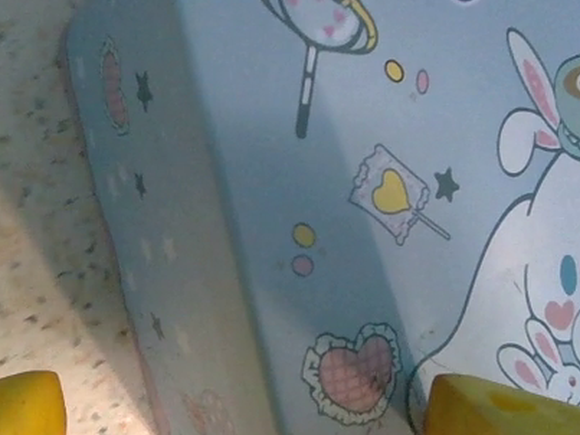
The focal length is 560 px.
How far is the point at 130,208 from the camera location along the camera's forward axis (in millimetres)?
114

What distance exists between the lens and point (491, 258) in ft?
0.345

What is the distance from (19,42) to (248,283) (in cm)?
9.0

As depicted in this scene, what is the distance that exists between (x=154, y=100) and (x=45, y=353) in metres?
0.077

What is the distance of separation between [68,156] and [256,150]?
7.4 centimetres

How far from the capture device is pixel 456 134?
0.324 feet

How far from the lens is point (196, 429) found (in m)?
0.116

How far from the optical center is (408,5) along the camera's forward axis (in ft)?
0.298

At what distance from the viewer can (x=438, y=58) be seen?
0.313 feet

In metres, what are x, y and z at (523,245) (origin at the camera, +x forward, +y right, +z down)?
(0.110, 0.044, 0.005)

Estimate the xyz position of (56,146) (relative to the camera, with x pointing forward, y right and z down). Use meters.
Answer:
(0.130, -0.057, -0.017)

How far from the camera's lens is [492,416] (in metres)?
0.077

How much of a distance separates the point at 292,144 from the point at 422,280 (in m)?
0.033

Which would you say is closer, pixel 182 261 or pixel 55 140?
pixel 182 261

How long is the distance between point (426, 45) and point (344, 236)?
35mm

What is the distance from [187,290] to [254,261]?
24mm

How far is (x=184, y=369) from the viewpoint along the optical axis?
0.112 meters

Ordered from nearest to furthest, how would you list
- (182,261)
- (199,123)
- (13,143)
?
(199,123)
(182,261)
(13,143)

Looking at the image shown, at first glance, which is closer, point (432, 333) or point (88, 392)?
point (432, 333)

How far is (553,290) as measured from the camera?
0.116 meters

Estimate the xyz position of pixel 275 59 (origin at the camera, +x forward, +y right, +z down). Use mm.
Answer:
(78, -2, -22)

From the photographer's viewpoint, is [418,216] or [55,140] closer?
[418,216]

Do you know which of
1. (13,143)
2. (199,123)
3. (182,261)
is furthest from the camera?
(13,143)
